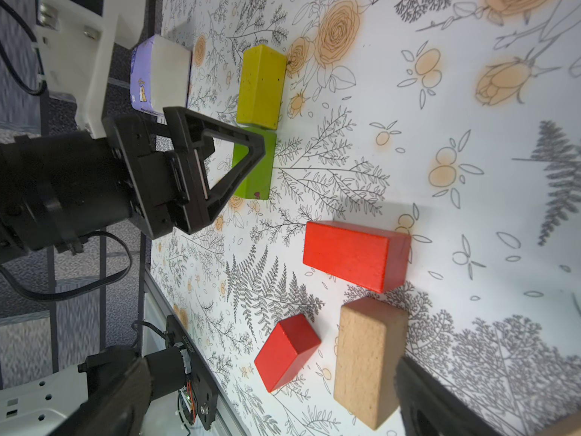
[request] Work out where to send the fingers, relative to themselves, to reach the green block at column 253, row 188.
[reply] Left 0.016 m; up 0.010 m; forward 0.169 m.
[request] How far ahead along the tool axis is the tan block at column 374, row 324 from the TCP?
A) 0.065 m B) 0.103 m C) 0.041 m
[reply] C) 0.041 m
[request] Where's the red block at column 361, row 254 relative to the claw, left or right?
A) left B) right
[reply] B) right
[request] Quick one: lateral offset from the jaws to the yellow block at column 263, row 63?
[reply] Left 0.006 m.
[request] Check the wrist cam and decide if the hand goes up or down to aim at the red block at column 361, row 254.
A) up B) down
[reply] A) up
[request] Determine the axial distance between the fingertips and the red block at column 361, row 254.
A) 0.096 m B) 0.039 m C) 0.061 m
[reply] C) 0.061 m
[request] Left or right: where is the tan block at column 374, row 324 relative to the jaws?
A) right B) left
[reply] A) right
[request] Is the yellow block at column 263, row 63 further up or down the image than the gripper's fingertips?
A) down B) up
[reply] B) up
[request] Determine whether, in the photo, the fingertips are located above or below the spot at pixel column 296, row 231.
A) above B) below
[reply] B) below
